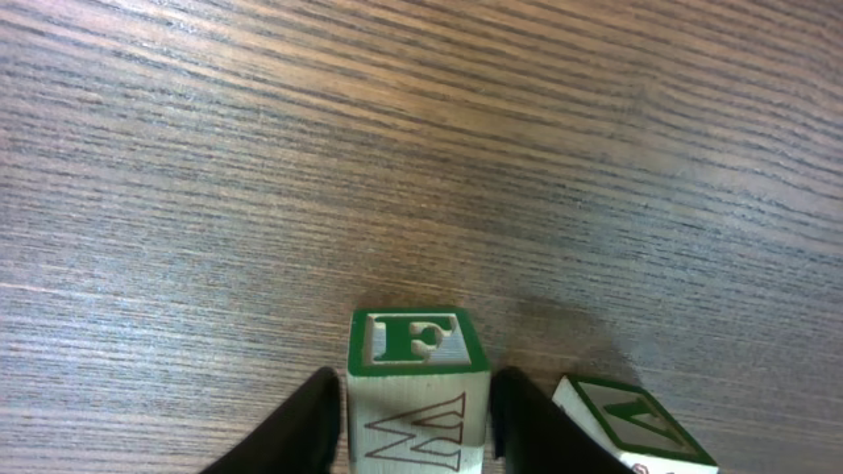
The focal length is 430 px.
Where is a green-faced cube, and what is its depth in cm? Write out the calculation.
Pixel: (416, 360)
Opposite edges: (348, 391), (488, 391)
Size in the image = 488 - 348 = 140 px
Real size ~ 2.9 cm
Depth = focal length * real size / size in the image = 430 * 2.9 / 140 = 8.9 cm
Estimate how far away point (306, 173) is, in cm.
9.9
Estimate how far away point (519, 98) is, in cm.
9.9
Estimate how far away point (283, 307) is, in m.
0.109
